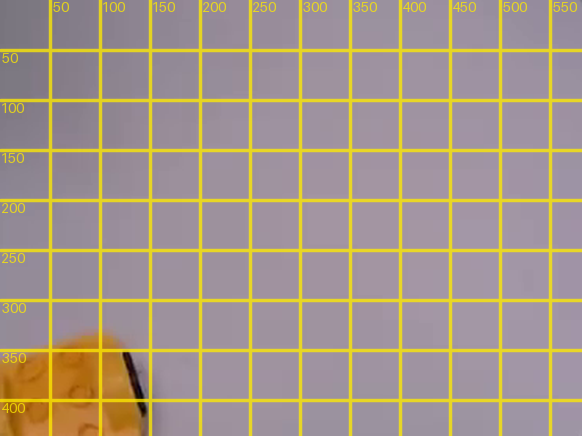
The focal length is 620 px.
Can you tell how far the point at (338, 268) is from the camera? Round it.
about 12 in
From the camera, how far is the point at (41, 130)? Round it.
about 13 in
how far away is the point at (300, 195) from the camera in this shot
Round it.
about 12 in
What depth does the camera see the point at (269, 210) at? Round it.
about 12 in
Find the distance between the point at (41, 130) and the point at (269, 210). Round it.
about 5 in
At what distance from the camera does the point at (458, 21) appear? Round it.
about 16 in
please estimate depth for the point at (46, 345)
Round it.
about 10 in
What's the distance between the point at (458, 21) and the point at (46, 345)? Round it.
about 13 in
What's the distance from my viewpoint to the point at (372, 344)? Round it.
about 11 in
